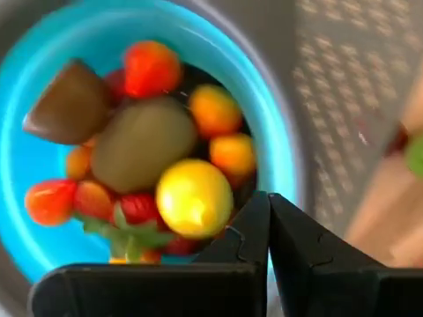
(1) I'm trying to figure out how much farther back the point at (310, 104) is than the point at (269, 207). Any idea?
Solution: approx. 8.6cm
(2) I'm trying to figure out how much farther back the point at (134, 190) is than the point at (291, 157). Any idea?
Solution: approx. 5.5cm
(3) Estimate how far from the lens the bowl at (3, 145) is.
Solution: approx. 18.2cm
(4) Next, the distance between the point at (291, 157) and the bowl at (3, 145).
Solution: approx. 17.1cm
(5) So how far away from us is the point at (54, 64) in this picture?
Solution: approx. 17.2cm
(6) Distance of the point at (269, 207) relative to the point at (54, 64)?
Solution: approx. 15.2cm
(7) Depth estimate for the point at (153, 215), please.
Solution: approx. 16.6cm
